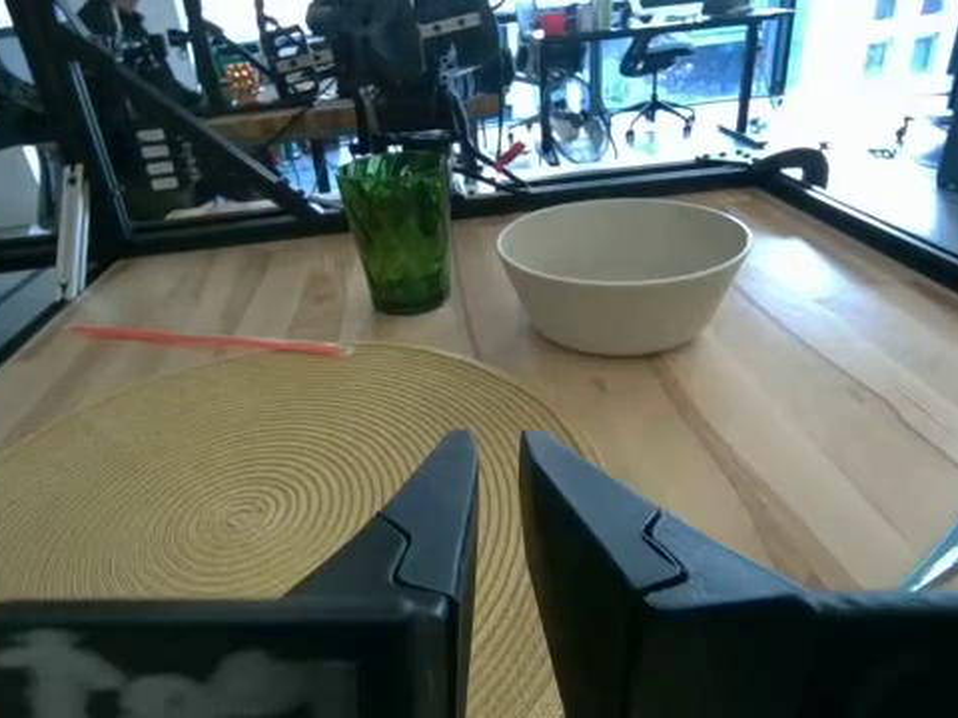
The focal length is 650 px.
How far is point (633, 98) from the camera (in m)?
3.768
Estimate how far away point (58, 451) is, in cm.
39.1
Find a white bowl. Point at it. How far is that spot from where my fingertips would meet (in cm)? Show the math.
Where the fingertips would meet: at (511, 465), depth ≈ 10.9 cm
White bowl: at (621, 266), depth ≈ 51.3 cm
Ahead = object depth - fingertip depth = 51.3 - 10.9 = 40.4 cm
Right of the fingertips ≈ 12.6 cm
Down from the fingertips ≈ -8.8 cm
Straight-line distance = √(ahead² + right² + down²) = √(40.4² + 12.6² + (-8.8)²) = 43.2 cm
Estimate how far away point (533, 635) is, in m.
0.250
